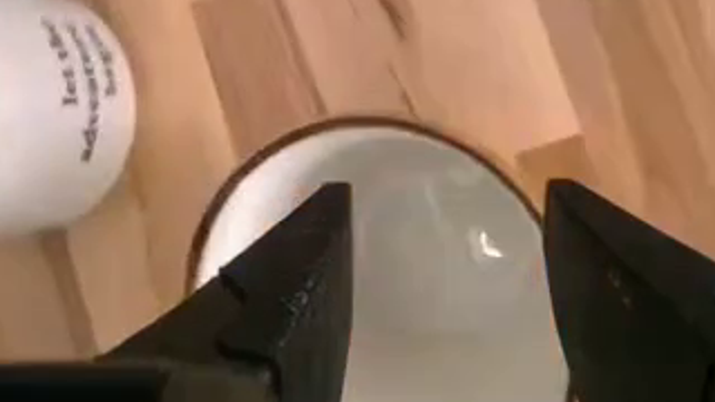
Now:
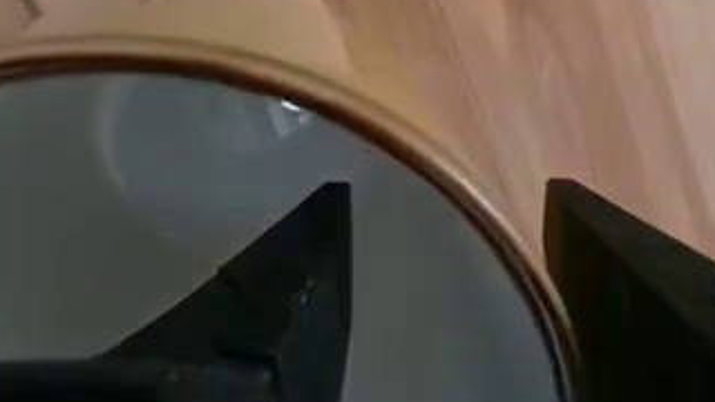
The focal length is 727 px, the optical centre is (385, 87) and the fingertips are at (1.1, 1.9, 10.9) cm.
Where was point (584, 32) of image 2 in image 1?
[702, 196]
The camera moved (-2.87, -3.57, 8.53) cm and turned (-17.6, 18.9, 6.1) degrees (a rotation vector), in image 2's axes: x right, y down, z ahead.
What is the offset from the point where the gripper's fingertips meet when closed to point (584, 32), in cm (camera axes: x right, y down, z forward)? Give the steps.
In image 1: (702, 196)
Lens distortion: small
With the camera's turn undone = (702, 196) rotated by (17.6, -18.9, -6.1) degrees = (442, -50)
Shift in x = 442 - 584 = -142 px
Pixels from centre = 442 - 385 = 57 px
Depth = (focal length * move right - pixels from centre * move ahead) / shift = (727 * (-2.87) - 57 * 8.53) / (-142) = (-2086.49 - 486.21) / (-142) = -2572.7 / (-142) = 18.1 cm
Right of the camera = (x - centre x) * depth / focal length = (584 - 385) * 18.1 / 727 = 5.0 cm
Down from the camera = (y - centre y) * depth / focal length = (32 - 87) * 18.1 / 727 = -1.4 cm
From the fingertips = (right, down, depth) - fingertips = (5.0, -1.4, 18.1) - (1.1, 1.9, 10.9) = (3.9, -3.3, 7.2) cm
Would closing now pinch that exact spot? no
